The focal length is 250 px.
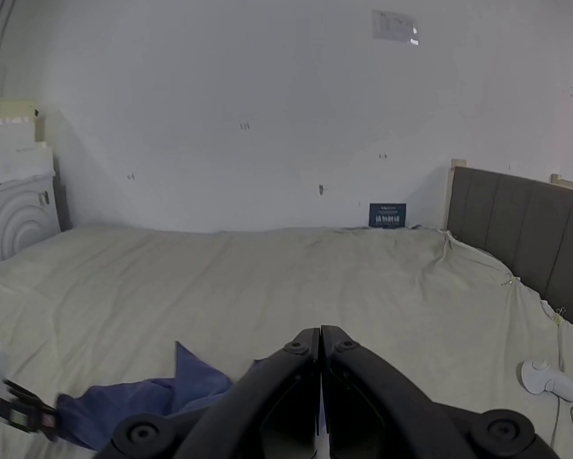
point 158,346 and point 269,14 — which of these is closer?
point 158,346

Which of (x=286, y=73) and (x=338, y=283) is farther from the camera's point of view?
(x=286, y=73)

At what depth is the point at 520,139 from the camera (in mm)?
890

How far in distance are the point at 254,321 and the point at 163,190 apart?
0.938 metres

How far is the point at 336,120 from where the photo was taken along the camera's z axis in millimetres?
1003

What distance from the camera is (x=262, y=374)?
0.072m

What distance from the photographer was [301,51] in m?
0.925

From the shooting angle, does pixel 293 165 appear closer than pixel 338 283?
No

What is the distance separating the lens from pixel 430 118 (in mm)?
945

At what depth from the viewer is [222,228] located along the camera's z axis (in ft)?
3.928

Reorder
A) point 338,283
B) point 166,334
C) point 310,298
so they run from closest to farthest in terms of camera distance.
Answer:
1. point 166,334
2. point 310,298
3. point 338,283

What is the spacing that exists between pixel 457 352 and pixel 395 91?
1.033 m

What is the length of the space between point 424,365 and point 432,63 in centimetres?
120.7

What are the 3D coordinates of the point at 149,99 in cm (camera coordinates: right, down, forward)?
(-70.3, -62.5, 104.6)

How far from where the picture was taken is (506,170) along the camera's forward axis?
955 mm

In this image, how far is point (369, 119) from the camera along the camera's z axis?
38.75 inches

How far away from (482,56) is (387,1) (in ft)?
1.829

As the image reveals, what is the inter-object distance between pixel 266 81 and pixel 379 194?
715mm

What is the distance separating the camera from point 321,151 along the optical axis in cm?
105.0

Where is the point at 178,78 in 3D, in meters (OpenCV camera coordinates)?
(-0.541, -0.701, 1.007)

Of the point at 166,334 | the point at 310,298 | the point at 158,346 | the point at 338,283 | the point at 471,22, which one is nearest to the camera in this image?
the point at 158,346

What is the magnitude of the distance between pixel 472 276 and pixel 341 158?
0.714 meters

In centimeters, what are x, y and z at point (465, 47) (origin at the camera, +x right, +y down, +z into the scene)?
(83.7, -89.3, 79.9)
